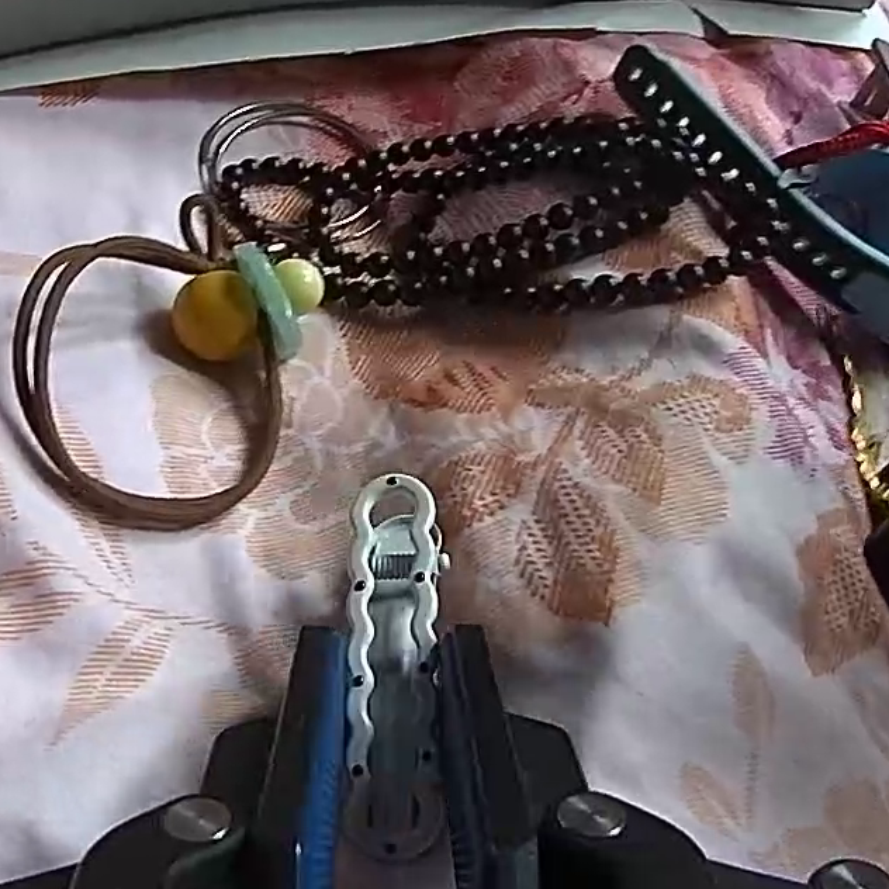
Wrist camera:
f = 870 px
- If the robot turns its camera a little to the right, does the round yellow bead at (210,314) move toward the middle of the view?
- no
- Is a left pan the correct fix for the round yellow bead at (210,314) being off-centre?
- yes
